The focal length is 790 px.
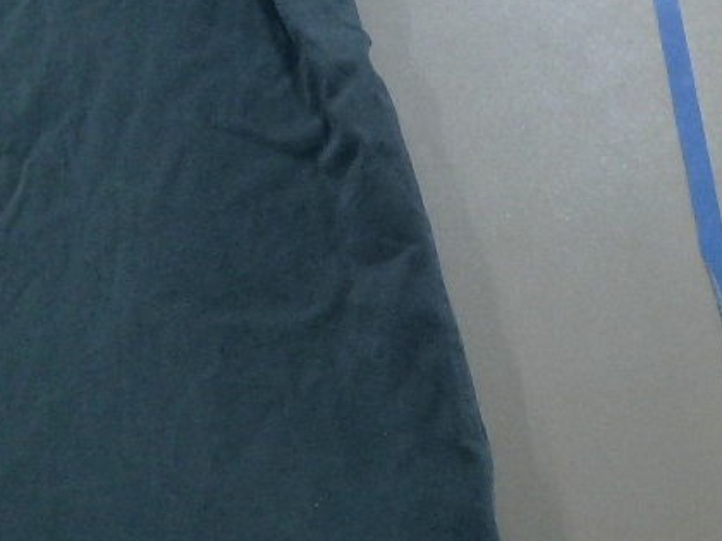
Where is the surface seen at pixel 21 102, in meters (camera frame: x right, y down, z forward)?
(-0.152, -0.075, 0.370)

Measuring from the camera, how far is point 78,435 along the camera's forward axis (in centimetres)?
31.2

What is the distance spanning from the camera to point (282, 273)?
0.317 m

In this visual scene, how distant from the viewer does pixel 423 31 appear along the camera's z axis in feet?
1.128

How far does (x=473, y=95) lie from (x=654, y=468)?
0.536ft

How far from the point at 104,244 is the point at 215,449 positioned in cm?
10.2

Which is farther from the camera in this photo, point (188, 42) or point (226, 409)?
point (188, 42)

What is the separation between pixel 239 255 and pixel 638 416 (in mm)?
165

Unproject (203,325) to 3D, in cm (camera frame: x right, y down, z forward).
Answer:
(-6.1, 2.2, 31.6)

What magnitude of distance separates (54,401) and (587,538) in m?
0.208

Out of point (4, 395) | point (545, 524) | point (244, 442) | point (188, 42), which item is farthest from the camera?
point (188, 42)

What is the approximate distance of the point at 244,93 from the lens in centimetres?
34.9

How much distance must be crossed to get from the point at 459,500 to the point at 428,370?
0.046 m

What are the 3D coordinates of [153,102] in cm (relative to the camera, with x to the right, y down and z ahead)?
(-9.0, -7.3, 35.6)

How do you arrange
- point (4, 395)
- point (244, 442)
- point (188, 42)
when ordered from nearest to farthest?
1. point (244, 442)
2. point (4, 395)
3. point (188, 42)

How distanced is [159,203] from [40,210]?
5.3 centimetres

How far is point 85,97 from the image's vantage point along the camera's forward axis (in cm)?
36.5

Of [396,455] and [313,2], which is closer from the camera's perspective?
[396,455]

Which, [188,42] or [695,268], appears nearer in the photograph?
[695,268]

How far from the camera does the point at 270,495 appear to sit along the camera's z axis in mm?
287

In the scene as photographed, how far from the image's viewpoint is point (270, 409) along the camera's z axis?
0.298 metres

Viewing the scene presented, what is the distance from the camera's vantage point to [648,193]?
0.299 m

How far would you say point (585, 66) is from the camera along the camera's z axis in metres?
0.323
